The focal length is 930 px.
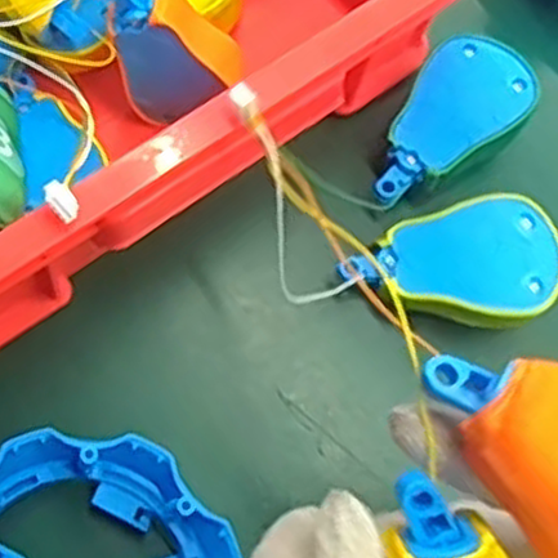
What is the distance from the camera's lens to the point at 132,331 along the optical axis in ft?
1.21

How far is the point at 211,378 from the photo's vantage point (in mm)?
371

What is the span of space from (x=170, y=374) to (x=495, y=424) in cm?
16.8

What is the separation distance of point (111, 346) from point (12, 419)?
47 mm

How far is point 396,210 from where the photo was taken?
0.40 metres

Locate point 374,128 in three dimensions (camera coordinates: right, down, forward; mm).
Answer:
(41, -66, 408)

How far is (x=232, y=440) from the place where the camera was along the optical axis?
36.5cm

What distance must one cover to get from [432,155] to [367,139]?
0.119 feet

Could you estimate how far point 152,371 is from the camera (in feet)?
1.21

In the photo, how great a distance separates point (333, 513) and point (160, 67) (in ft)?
0.62

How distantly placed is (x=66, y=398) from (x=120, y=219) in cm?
8.6

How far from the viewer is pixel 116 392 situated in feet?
1.20

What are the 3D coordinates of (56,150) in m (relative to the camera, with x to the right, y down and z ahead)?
(-0.086, -0.050, 0.352)

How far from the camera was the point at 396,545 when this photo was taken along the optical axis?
24.5 cm

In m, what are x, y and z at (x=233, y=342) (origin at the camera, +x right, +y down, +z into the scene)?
(-0.018, 0.024, 0.373)

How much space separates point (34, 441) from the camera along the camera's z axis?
31.6cm

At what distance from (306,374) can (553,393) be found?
150 mm

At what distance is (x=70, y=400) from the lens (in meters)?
0.36
